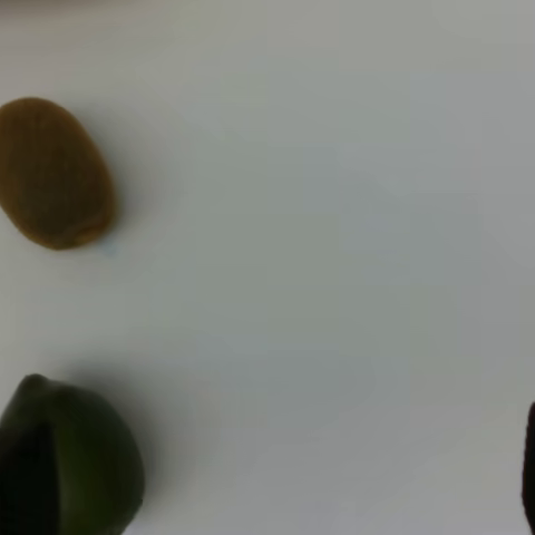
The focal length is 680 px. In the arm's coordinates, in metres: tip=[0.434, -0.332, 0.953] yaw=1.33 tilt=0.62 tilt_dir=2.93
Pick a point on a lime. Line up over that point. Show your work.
Lime: at (90, 447)
Where the gripper would land: (268, 430)
Error right in the image ≈ -0.073 m
Error up in the image ≈ -0.006 m
Image right, in the arm's axes = (cos(yaw), sin(yaw)) = (cos(1.33), sin(1.33)) = (0.238, 0.971)
Image up, in the arm's axes = (-sin(yaw), cos(yaw)) = (-0.971, 0.238)
Move = error right * image right + error up * image up = -0.073 * (0.238, 0.971) + (-0.006) * (-0.971, 0.238) = (-0.012, -0.072) m
Goal = tip + move = (0.434, -0.332) + (-0.012, -0.072) = (0.422, -0.404) m
Length of the move = sqrt((-0.012)^2 + (-0.072)^2) = 0.073 m
Lined up before the move (within 0.02 m)? 0.073 >= 0.02, so no
